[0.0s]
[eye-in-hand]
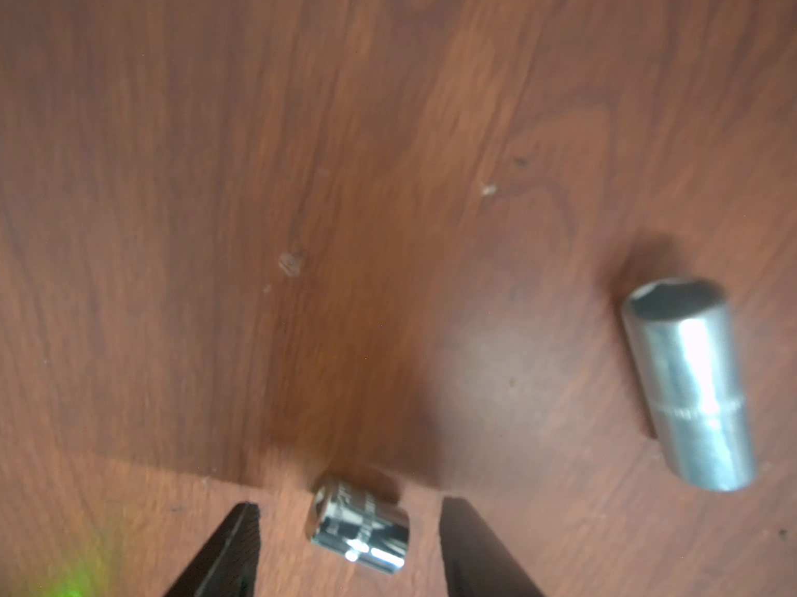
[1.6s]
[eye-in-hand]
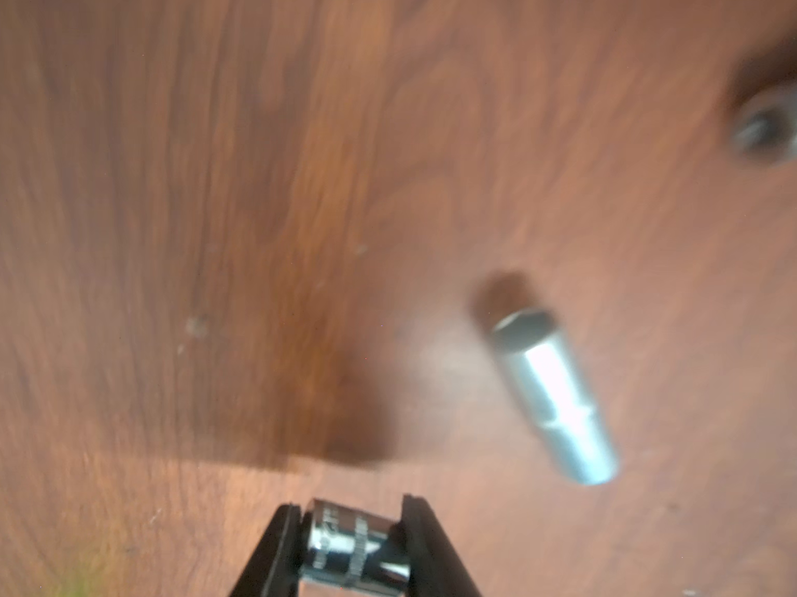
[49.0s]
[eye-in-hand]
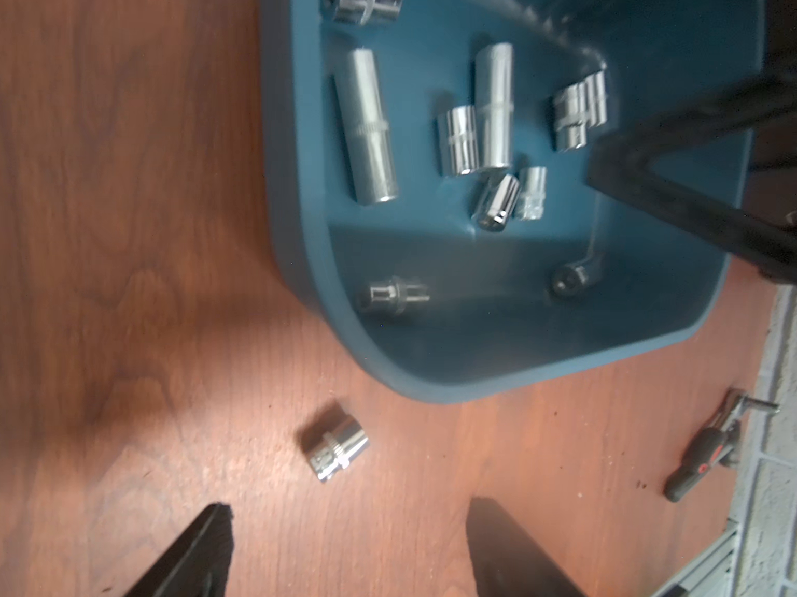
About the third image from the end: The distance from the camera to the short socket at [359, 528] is 9.5 centimetres.
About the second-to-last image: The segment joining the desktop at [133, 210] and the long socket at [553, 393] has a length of 10.7 centimetres.
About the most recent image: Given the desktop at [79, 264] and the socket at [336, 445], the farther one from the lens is the socket.
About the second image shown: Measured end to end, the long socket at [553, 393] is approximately 5.1 centimetres.
